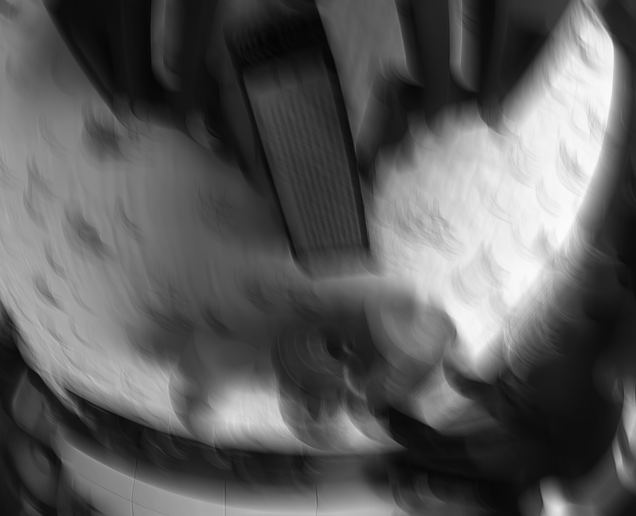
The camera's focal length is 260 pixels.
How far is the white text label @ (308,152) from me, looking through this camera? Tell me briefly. It's roughly 0.100 m from the lens.
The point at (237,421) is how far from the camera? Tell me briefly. The camera is 0.185 m from the point at (237,421).
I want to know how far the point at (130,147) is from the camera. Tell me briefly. Roughly 0.111 m from the viewpoint.
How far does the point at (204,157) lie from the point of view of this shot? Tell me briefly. About 0.122 m from the camera.
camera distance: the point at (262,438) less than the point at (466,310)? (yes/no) no
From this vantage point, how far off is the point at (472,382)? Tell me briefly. Roughly 0.178 m from the viewpoint.
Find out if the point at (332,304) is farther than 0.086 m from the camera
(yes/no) yes
